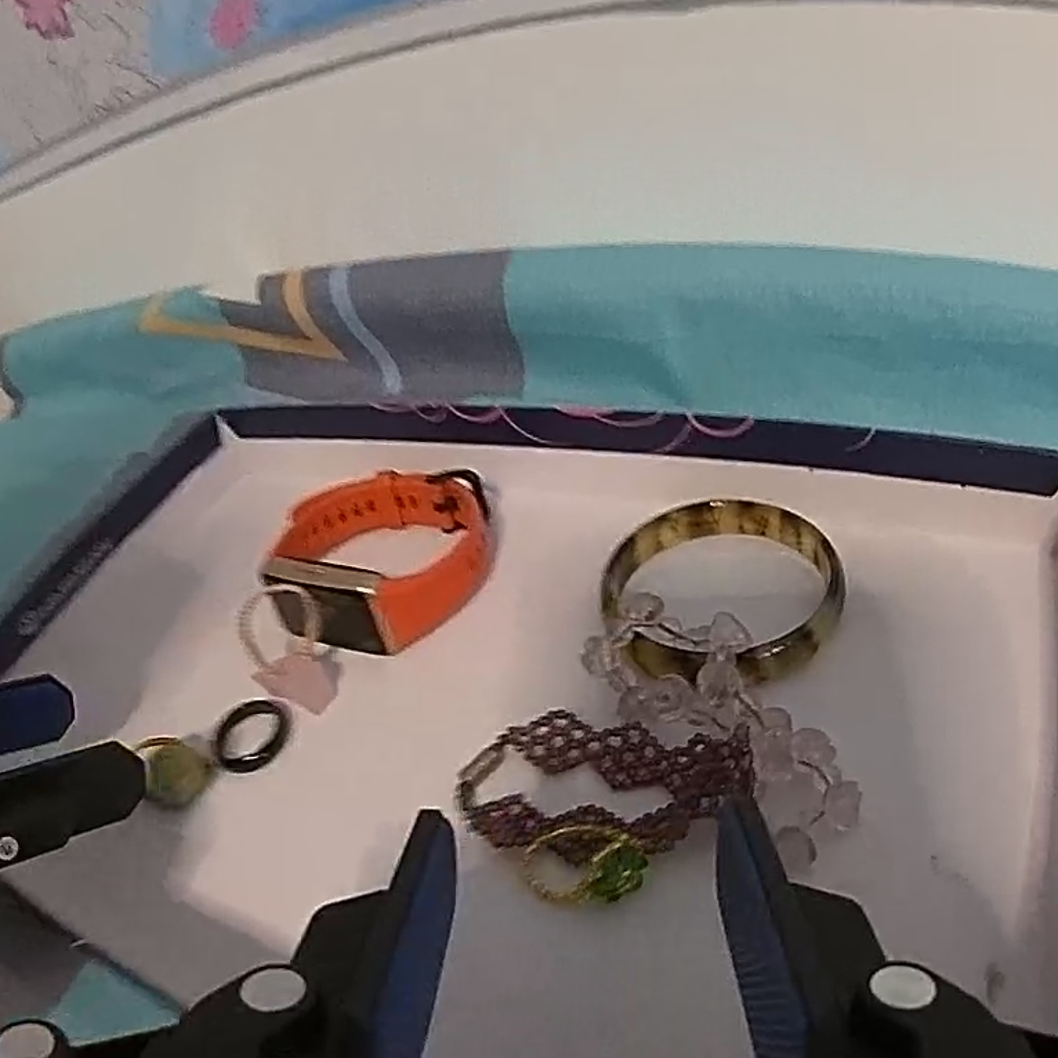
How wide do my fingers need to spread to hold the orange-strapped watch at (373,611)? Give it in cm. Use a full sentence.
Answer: The width across the orange-strapped watch at (373,611) works out to 6.3 centimetres.
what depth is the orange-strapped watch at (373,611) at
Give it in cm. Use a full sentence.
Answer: The z-distance from the camera to the orange-strapped watch at (373,611) is 21.0 centimetres.
